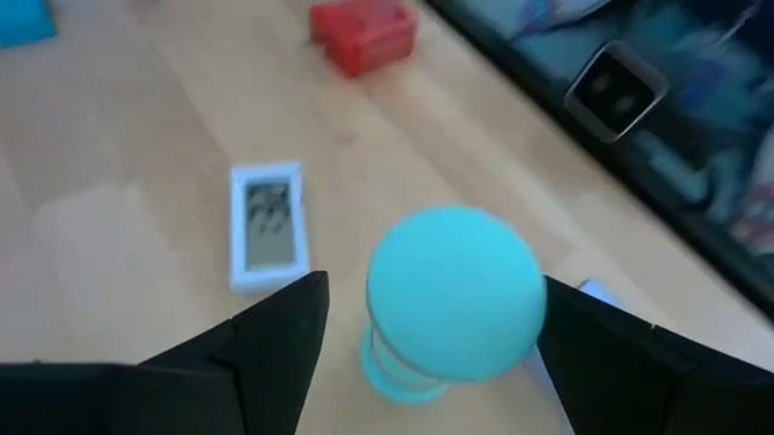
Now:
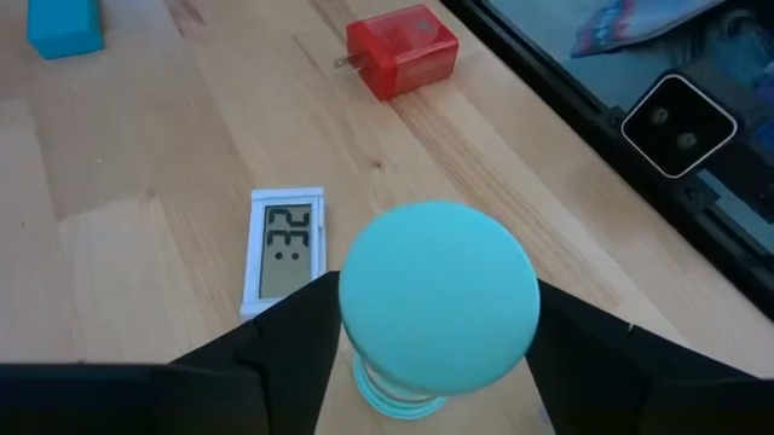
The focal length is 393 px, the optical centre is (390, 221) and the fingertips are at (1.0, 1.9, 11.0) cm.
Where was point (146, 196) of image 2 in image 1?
[122, 182]
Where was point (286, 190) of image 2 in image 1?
[263, 168]
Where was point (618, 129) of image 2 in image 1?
[565, 98]
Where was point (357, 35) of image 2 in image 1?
[319, 18]
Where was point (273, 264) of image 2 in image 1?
[258, 238]
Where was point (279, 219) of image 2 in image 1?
[259, 195]
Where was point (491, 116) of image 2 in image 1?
[450, 91]
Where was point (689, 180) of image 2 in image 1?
[627, 141]
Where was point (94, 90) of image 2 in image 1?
[53, 78]
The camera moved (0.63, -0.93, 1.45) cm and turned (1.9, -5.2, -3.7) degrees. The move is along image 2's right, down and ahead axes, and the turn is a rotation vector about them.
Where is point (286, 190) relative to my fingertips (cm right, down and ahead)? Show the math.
Match in image 1: (263, 168)
Lens distortion: small
With the camera's turn undone = (263, 168) rotated by (-1.9, 5.2, 3.7) degrees = (305, 176)
Shift in x = 305 - 286 = 19 px
Pixels from centre = 305 - 390 = -85 px
Depth = (focal length * move right - pixels from centre * move ahead) / shift = (393 * 0.63 - (-85) * 1.45) / 19 = (247.59 - (-123.25)) / 19 = 370.84 / 19 = 19.5 cm
Right of the camera = (x - centre x) * depth / focal length = (286 - 390) * 19.5 / 393 = -5.2 cm
Down from the camera = (y - centre y) * depth / focal length = (190 - 221) * 19.5 / 393 = -1.5 cm
From the fingertips = (right, down, depth) - fingertips = (-5.2, -1.5, 19.5) - (1.0, 1.9, 11.0) = (-6.2, -3.4, 8.5) cm
Would the fingertips close on that exact spot? no
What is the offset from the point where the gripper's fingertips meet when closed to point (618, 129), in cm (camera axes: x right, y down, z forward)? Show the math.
Match in image 1: (565, 98)
Lens distortion: small
With the camera's turn undone = (565, 98) rotated by (-1.9, 5.2, 3.7) degrees = (615, 120)
Shift in y = 120 - 129 = -9 px, too small to triangulate
Depth by eye ≈ 23.4 cm
Right of the camera = (x - centre x) * depth / focal length = (618 - 390) * 23.4 / 393 = 13.6 cm
Down from the camera = (y - centre y) * depth / focal length = (129 - 221) * 23.4 / 393 = -5.5 cm
From the fingertips = (right, down, depth) - fingertips = (13.6, -5.5, 23.4) - (1.0, 1.9, 11.0) = (12.6, -7.4, 12.4) cm
Would the fingertips close on that exact spot? no
